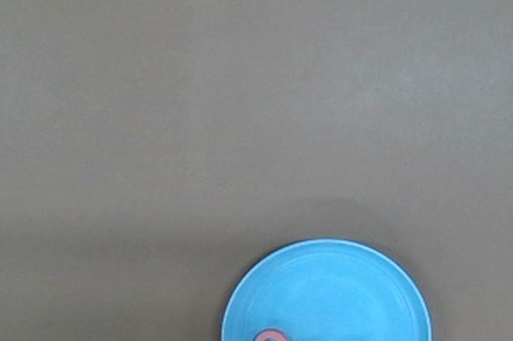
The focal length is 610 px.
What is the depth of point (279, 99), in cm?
56.0
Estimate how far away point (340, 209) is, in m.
0.577
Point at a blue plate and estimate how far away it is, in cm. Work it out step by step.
Position in the image: (324, 326)
Edges: (222, 339), (430, 339)
Size in the image = 430 - 222 = 208 px
Physical size: about 19.6 cm
Depth = focal length * physical size / size in the image = 610 * 19.6 / 208 = 57.5 cm
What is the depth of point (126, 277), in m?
0.590
